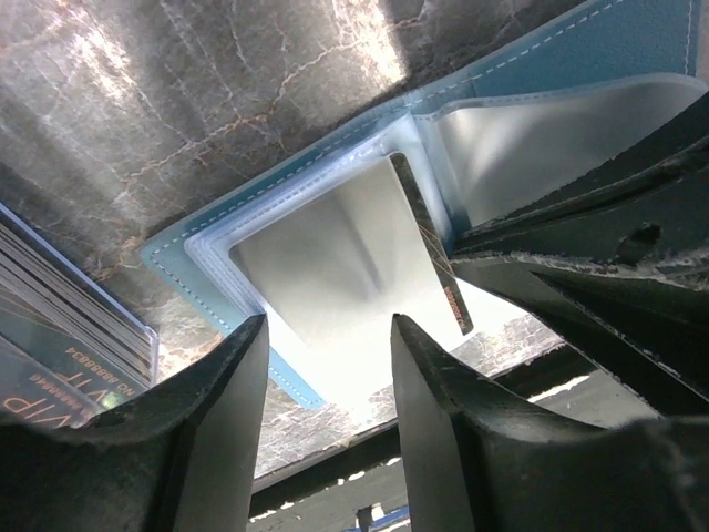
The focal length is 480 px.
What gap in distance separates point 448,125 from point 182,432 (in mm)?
103

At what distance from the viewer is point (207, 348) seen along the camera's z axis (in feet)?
0.55

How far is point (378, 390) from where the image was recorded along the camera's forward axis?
0.678ft

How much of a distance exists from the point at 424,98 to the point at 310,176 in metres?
0.04

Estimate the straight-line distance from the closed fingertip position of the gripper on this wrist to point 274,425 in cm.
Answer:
8.1

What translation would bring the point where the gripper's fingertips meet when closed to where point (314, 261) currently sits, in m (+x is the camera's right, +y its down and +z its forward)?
(-0.005, -0.021, 0.000)

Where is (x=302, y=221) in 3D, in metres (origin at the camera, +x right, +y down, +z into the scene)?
(-0.015, -0.013, 0.139)

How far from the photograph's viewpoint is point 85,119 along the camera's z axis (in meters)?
0.11

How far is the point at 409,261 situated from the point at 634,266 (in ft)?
0.26

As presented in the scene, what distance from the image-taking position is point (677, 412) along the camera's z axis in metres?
0.12

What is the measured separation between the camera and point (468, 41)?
123 mm

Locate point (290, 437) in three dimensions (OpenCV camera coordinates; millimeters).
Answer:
(-29, 78, 216)

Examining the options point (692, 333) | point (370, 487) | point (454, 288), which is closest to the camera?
point (692, 333)

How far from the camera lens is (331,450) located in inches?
9.62

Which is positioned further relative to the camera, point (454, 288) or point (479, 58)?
point (454, 288)

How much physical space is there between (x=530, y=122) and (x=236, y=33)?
77 mm

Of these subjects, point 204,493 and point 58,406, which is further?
point 58,406

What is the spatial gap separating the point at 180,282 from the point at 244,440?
0.06m

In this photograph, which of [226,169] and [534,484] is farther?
[226,169]

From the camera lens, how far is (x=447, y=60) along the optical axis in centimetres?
12.5

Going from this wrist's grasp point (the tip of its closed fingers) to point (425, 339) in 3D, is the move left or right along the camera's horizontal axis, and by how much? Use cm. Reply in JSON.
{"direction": "right", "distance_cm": 2.6}

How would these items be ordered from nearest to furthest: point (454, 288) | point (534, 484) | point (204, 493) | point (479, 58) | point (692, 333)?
point (534, 484) < point (204, 493) < point (692, 333) < point (479, 58) < point (454, 288)

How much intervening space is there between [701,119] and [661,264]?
0.104 feet

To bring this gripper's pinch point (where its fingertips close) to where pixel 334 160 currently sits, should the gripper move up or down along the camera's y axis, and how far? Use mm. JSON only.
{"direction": "up", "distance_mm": 48}

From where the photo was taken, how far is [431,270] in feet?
0.53

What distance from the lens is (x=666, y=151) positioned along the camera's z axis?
0.09 metres

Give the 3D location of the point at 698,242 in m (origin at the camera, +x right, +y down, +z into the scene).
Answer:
(0.048, -0.003, 0.068)
